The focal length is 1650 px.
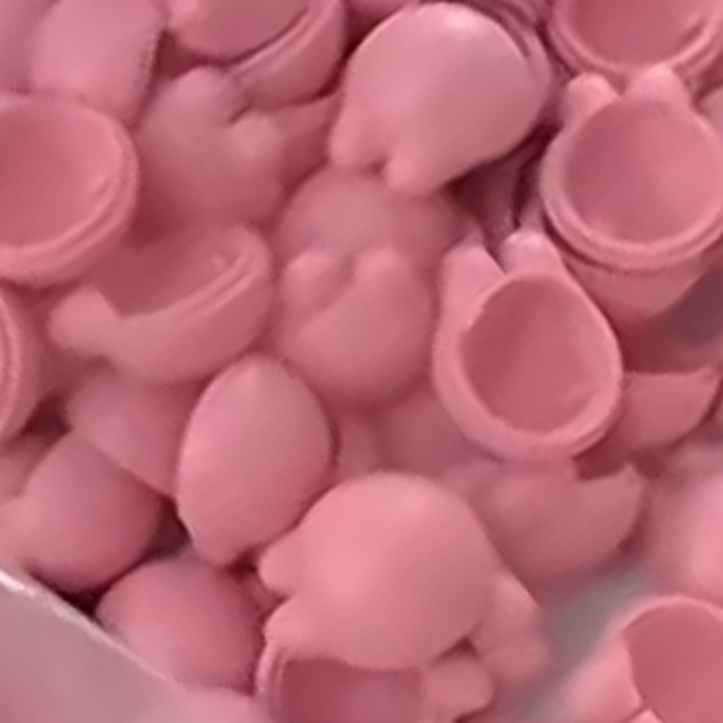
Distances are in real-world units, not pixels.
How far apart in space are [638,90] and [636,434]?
55 mm

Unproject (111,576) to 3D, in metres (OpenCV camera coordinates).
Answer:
(-0.039, 0.034, 0.256)

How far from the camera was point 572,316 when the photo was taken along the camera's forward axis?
0.830 ft

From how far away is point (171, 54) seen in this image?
256 millimetres

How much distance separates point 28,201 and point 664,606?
113 millimetres

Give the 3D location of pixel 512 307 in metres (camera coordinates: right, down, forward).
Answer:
(0.022, -0.008, 0.249)

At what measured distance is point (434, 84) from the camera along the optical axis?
0.25m

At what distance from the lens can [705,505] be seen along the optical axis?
26.5cm

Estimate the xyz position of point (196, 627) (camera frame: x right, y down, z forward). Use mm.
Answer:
(-25, 41, 253)

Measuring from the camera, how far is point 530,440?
0.815 feet

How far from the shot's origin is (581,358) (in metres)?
0.25

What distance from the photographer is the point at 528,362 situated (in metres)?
0.25

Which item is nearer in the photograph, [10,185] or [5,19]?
[10,185]

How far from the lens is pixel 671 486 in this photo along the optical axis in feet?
0.89

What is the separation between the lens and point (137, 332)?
243mm

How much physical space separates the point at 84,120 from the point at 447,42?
0.06m

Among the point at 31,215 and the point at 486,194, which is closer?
the point at 31,215

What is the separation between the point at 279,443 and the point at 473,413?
1.14 inches

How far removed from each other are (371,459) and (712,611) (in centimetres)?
5.7

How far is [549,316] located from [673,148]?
0.121 feet

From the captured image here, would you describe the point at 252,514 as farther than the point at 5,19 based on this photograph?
No
